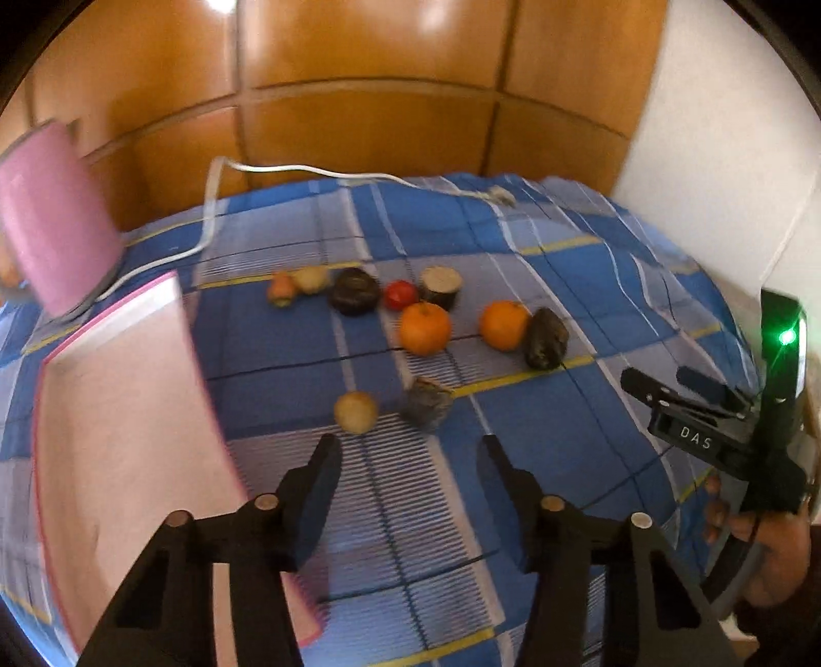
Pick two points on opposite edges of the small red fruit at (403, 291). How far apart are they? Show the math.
Actual size: about 2.8 cm
Endpoints: (384, 302), (415, 286)
Apparent size = sqrt((415 - 384)^2 + (302 - 286)^2) = 35 px
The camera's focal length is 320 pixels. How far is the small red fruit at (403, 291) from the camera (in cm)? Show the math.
Distance from the camera = focal length * actual size / apparent size = 320 * 2.8 / 35 = 25.6 cm
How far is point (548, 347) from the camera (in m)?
0.209
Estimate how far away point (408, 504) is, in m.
0.161
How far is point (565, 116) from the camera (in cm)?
39.1
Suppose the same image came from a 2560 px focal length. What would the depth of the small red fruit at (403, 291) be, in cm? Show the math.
Distance from the camera = focal length * actual size / apparent size = 2560 * 2.8 / 35 = 204.8 cm
